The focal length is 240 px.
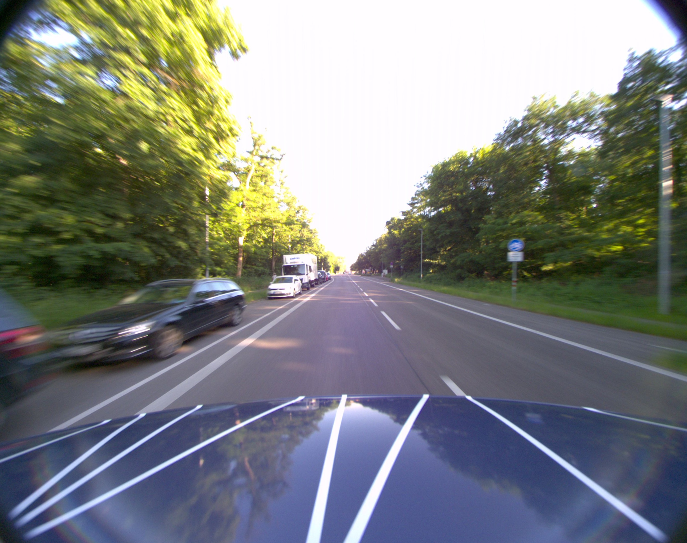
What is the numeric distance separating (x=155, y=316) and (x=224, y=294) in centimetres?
240

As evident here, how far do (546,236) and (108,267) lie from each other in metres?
25.6

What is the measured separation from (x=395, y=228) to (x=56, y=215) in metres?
58.5

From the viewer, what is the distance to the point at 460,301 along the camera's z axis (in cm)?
1450

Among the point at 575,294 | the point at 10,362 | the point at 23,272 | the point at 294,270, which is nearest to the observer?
the point at 10,362

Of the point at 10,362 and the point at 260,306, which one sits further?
the point at 260,306

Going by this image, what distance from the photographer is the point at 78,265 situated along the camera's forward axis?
8763 mm

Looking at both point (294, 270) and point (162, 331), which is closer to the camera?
point (162, 331)

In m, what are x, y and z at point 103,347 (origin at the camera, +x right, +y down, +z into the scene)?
(-3.81, 1.17, 3.82)

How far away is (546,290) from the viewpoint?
15.3 m

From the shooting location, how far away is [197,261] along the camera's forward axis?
15.0 m

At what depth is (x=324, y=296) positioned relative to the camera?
16510 millimetres

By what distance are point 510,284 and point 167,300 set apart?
22.7 m

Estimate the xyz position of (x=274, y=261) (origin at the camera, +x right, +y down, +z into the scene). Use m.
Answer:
(-11.08, -2.08, 38.28)

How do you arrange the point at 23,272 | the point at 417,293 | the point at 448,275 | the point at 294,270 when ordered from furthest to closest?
the point at 448,275, the point at 294,270, the point at 417,293, the point at 23,272

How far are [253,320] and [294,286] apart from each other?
6743mm

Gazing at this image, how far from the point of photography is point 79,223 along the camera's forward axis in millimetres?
8840

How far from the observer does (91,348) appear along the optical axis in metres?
3.90

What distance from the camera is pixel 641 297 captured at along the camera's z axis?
11.2 meters

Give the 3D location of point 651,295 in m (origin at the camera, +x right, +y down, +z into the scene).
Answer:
(15.03, 1.05, 11.81)

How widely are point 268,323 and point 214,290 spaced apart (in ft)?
7.10

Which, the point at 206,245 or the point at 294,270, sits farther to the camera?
the point at 294,270

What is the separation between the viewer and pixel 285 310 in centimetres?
1088
